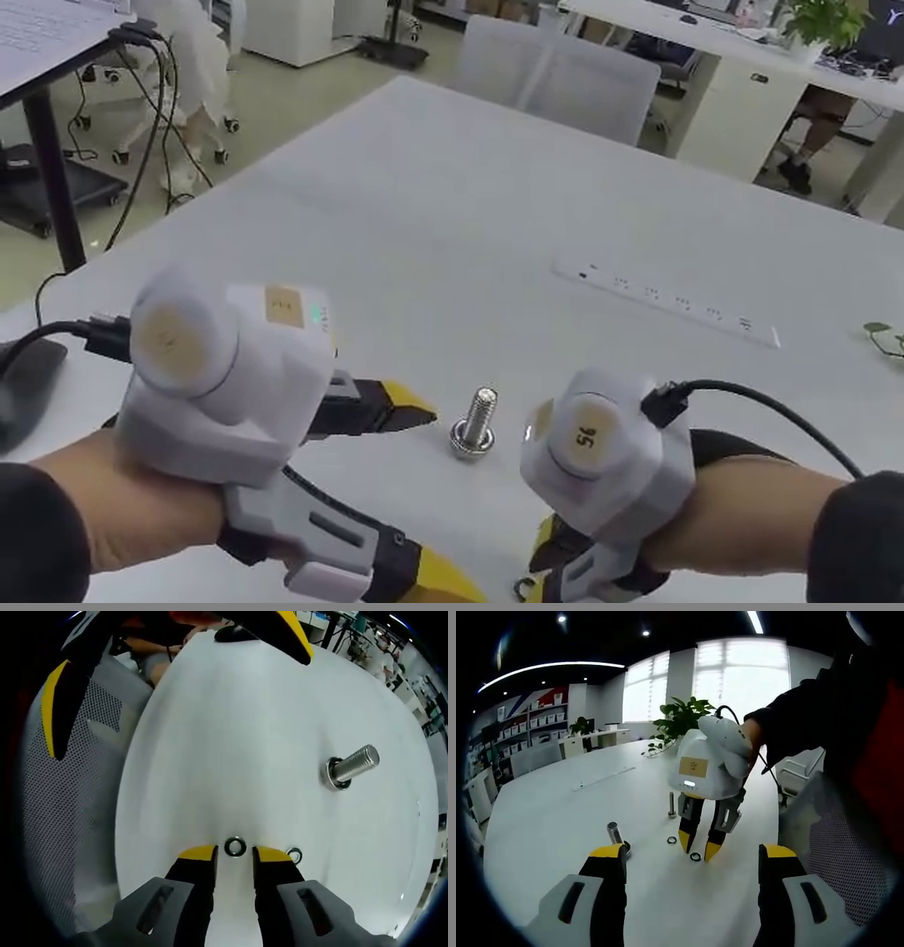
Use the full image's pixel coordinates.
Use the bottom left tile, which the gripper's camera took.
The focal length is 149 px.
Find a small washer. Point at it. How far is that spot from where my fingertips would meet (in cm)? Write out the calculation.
Where the fingertips would meet: at (233, 850), depth ≈ 12.5 cm
Small washer: at (235, 847), depth ≈ 12.3 cm
Forward = object depth - fingertip depth = 12.3 - 12.5 = -0.2 cm
Right of the fingertips ≈ 0.2 cm
Down from the fingertips ≈ -0.5 cm
Distance = √(forward² + right² + down²) = √((-0.2)² + 0.2² + (-0.5)²) = 0.6 cm
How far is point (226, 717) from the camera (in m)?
0.16
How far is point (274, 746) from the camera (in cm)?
14.6
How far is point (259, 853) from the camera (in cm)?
9.0
